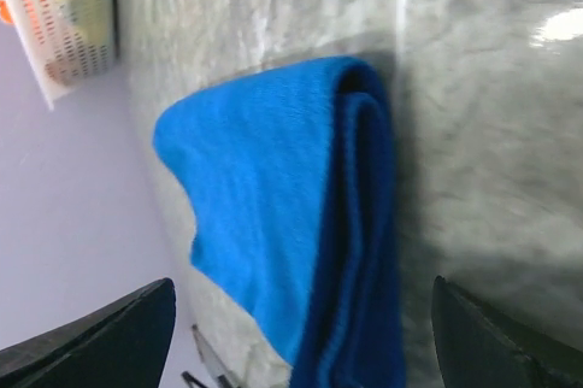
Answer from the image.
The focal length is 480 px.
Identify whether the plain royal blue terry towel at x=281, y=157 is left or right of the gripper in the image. Left
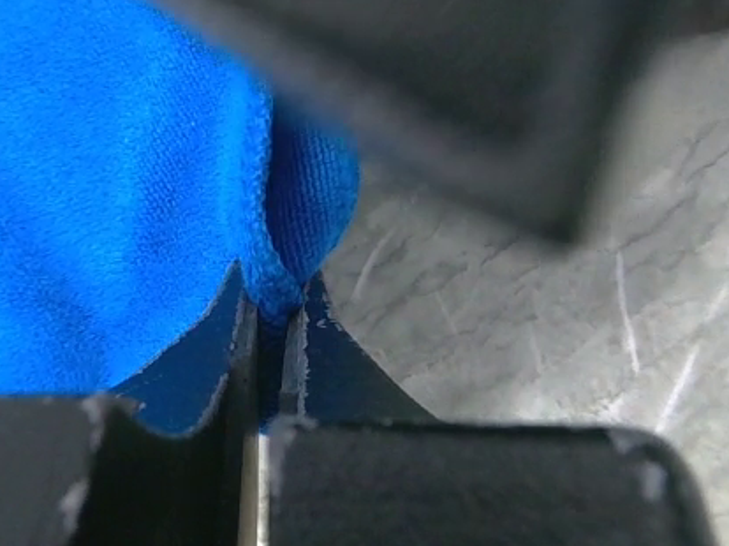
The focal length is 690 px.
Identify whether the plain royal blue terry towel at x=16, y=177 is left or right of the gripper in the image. Left
